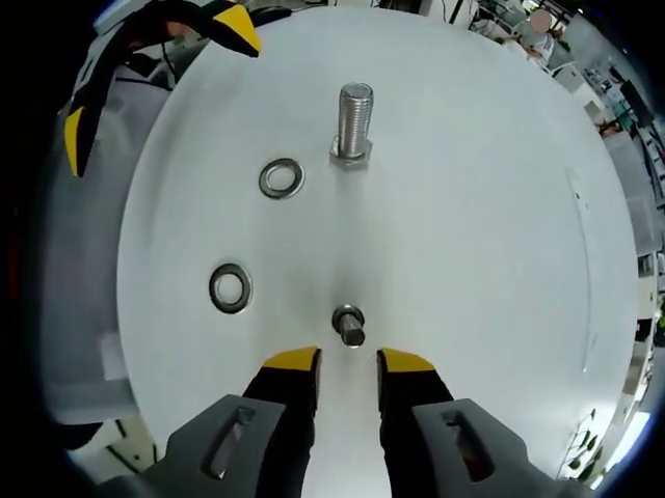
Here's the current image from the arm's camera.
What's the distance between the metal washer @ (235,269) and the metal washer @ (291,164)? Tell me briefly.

Just about 8.8 cm.

